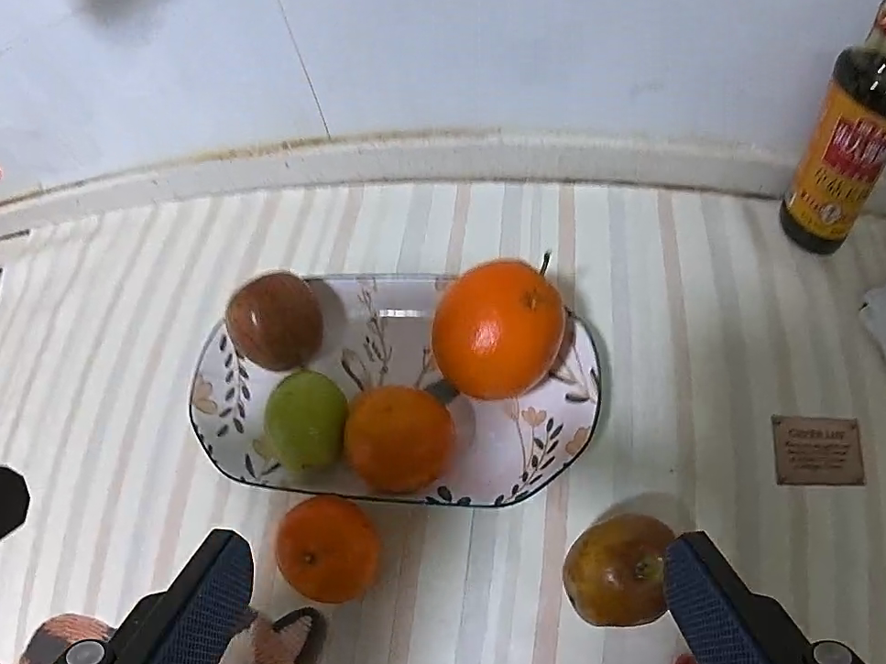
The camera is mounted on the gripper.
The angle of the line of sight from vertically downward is 32 deg.
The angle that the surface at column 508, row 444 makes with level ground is 7 deg.
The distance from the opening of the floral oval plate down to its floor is 2.0 cm.
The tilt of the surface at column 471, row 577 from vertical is 90 deg.
